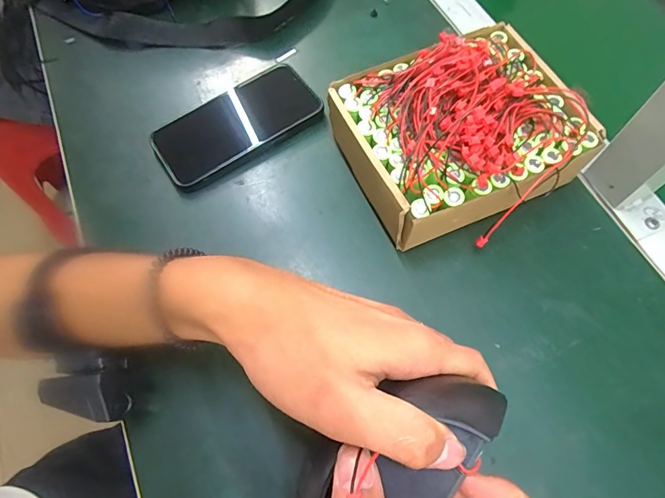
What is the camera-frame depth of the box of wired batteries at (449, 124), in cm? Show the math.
Edges: (375, 214), (581, 96)
Real size across the line of sight ≈ 18.2 cm
Apparent size = √((581 − 375)² + (214 − 96)²) = 237 px
Focal length ≈ 410 px
Depth = focal length × real size ÷ apparent size = 410 × 18.2 ÷ 237 = 31.5 cm
